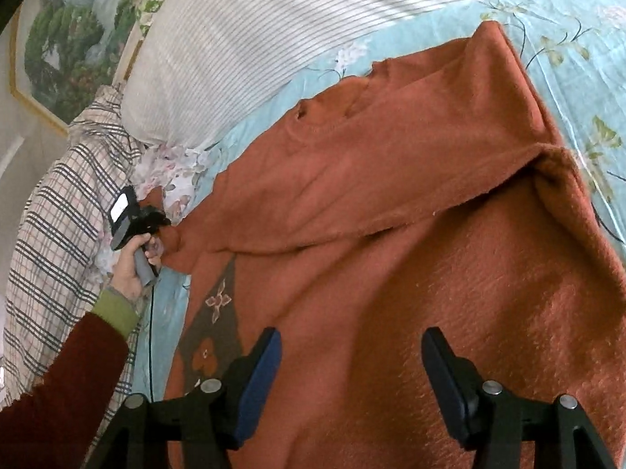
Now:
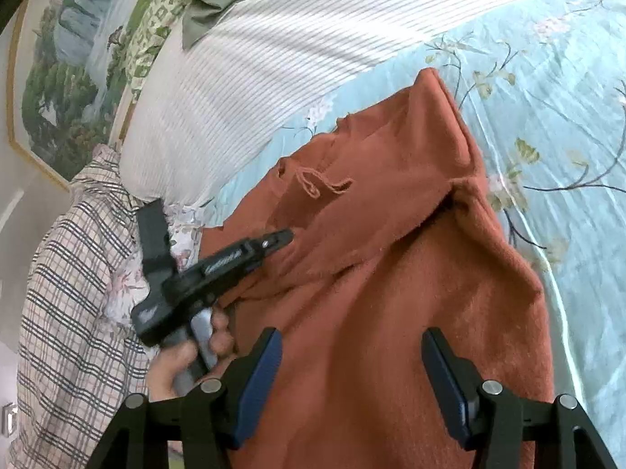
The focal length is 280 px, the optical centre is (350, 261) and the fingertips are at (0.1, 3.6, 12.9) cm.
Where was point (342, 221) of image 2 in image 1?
[375, 176]
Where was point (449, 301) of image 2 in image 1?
[524, 293]
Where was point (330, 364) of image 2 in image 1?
[355, 347]
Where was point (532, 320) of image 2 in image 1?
[623, 336]
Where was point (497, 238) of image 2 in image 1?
[592, 226]
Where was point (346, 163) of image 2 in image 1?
[382, 110]
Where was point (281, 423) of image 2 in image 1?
[287, 415]
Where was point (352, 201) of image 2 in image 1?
[389, 154]
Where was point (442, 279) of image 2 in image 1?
[516, 263]
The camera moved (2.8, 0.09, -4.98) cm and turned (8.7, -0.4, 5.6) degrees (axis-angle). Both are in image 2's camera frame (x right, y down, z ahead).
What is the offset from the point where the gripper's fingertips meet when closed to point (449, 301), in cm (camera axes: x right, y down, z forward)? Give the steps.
In image 1: (524, 293)
Lens distortion: too large to triangulate
Estimated depth: about 16.2 cm
Right of the camera: about 6.0 cm
Down from the camera: about 2.5 cm
From the fingertips = (right, down, depth) - fingertips = (6.0, 2.5, 16.2) - (0.1, 3.6, 12.9) = (5.9, -1.1, 3.3) cm
Is that point where the fingertips would close? no
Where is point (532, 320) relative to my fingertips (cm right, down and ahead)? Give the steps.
In image 1: (623, 336)
Lens distortion: too large to triangulate
Estimated depth: about 11.5 cm
Right of the camera: about 9.0 cm
Down from the camera: about 2.9 cm
From the fingertips = (right, down, depth) - fingertips = (9.0, 2.9, 11.5) - (0.1, 3.6, 12.9) = (8.9, -0.7, -1.4) cm
Is that point where the fingertips would close? no
